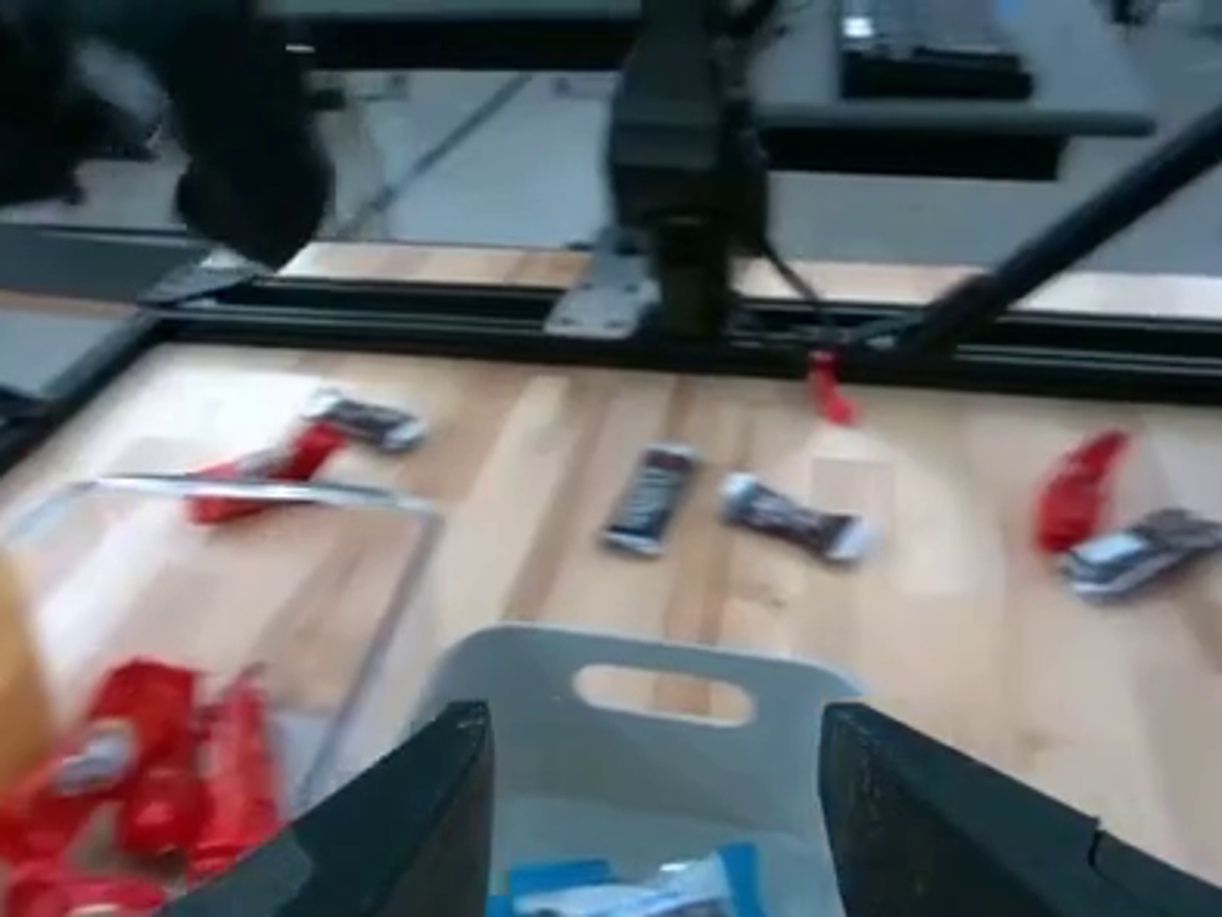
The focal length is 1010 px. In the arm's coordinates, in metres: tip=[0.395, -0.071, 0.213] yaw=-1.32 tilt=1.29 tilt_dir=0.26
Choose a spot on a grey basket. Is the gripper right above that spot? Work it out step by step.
Grey basket: at (632, 787)
Where the gripper would land: below the picture
Gap right in the picture ≈ 0.008 m
Gap up in the picture ≈ 0.165 m
Picture right, in the arm's axes = (cos(yaw), sin(yaw)) = (cos(-1.32), sin(-1.32)) = (0.248, -0.969)
Picture up, in the arm's axes = (-sin(yaw), cos(yaw)) = (0.969, 0.248)
Move = gap right × picture right + gap up × picture up = 0.008 × (0.248, -0.969) + 0.165 × (0.969, 0.248) = (0.162, 0.033) m
New position = tip + move = (0.395, -0.071) + (0.162, 0.033) = (0.557, -0.038) m
Distance to move = √(0.162² + 0.033²) = 0.165 m
Lined up (within 0.02 m)? 0.165 ≥ 0.02, so no
